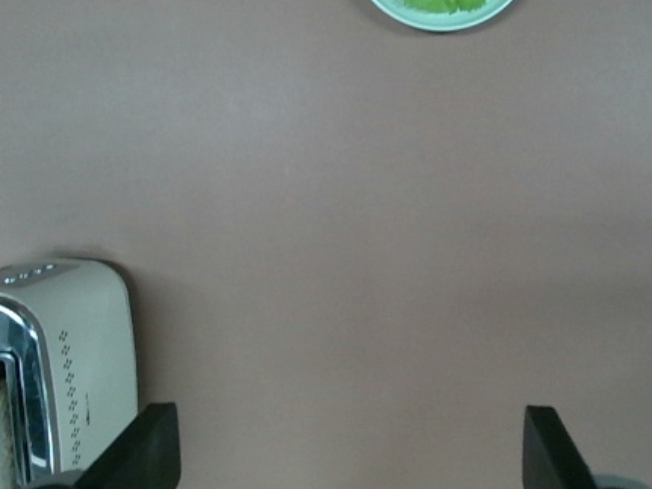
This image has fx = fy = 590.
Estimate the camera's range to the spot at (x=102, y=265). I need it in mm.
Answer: 662 mm
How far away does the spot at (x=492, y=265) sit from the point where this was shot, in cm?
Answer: 63.1 cm
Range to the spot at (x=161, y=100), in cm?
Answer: 65.0 cm
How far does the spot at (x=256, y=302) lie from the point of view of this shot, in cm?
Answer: 66.7 cm
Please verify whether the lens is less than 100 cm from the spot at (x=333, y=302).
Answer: yes
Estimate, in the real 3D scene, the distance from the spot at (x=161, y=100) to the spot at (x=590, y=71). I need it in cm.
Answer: 46.4 cm
